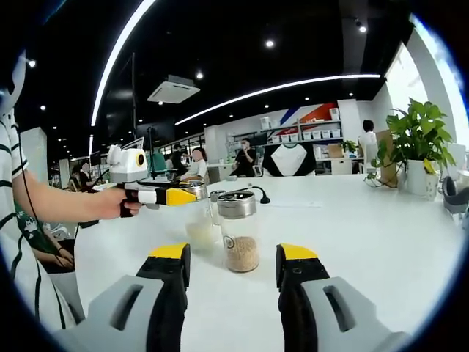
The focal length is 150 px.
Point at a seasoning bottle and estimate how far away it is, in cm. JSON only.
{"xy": [237, 205], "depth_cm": 19.1}
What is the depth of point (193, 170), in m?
2.611
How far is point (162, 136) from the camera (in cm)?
201.1
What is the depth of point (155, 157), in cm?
190.8
